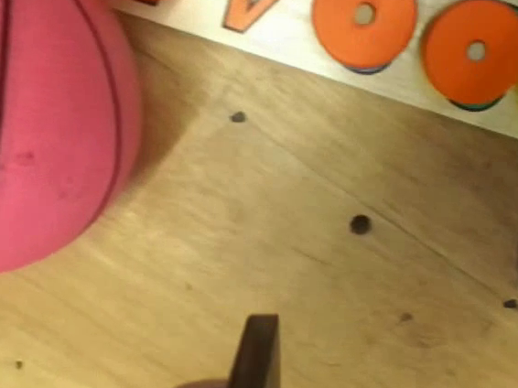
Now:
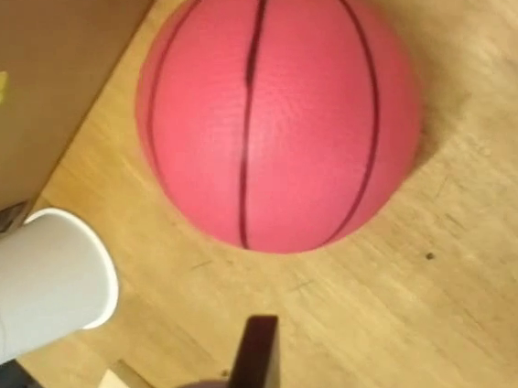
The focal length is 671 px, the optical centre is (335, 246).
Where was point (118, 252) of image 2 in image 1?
out of view
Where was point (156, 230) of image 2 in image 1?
out of view
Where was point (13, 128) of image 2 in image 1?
out of view
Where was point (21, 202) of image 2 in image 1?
out of view
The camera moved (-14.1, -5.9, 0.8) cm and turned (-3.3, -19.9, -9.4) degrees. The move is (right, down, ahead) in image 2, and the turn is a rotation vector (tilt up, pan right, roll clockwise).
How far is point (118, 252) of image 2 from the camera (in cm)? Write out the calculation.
In image 1: out of view, so can't triangulate
Depth ≈ 44.4 cm
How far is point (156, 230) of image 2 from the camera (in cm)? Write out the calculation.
In image 1: out of view, so can't triangulate
Depth ≈ 42.3 cm
